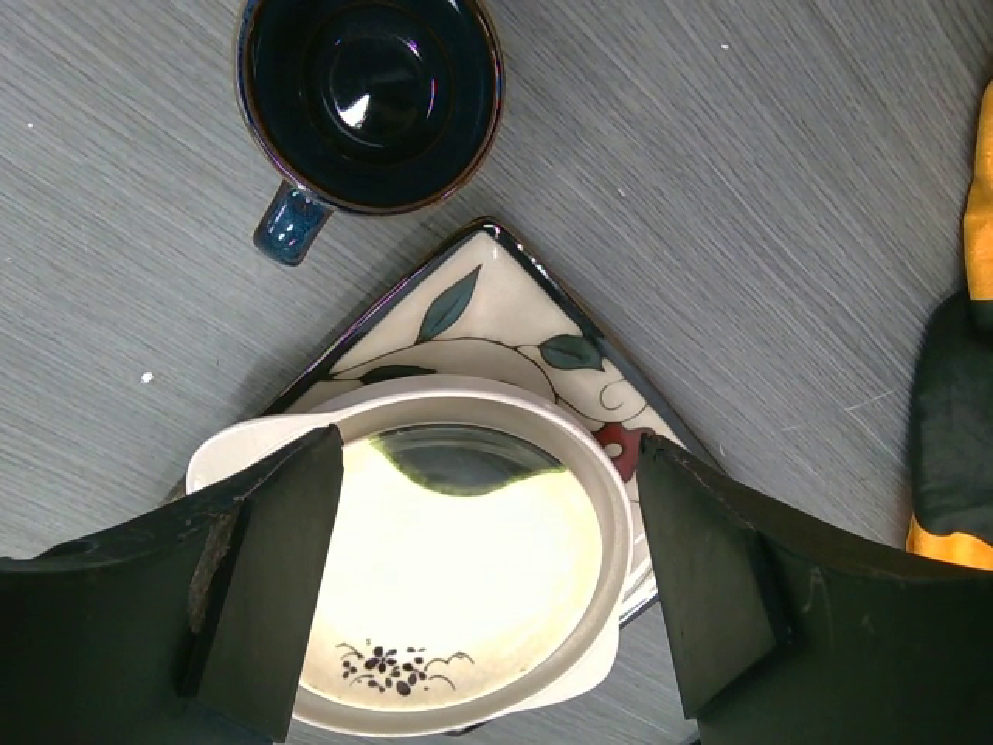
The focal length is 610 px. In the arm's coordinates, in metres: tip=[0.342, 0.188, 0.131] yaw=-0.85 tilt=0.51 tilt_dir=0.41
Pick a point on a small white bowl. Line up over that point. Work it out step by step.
Small white bowl: at (463, 606)
Spot straight below the gripper: (449, 322)
Gap right in the picture ≈ 0.001 m
Gap up in the picture ≈ -0.135 m
Picture right, in the arm's axes = (cos(yaw), sin(yaw)) = (cos(-0.85), sin(-0.85)) = (0.660, -0.751)
Picture up, in the arm's axes = (-sin(yaw), cos(yaw)) = (0.751, 0.660)
Move = gap right · picture right + gap up · picture up = 0.001 · (0.660, -0.751) + (-0.135) · (0.751, 0.660) = (-0.101, -0.090) m
New position = tip + move = (0.342, 0.188) + (-0.101, -0.090) = (0.241, 0.098) m
Distance to move = √((-0.101)² + (-0.090)²) = 0.135 m
Lined up already (within 0.02 m)? 0.135 ≥ 0.02, so no
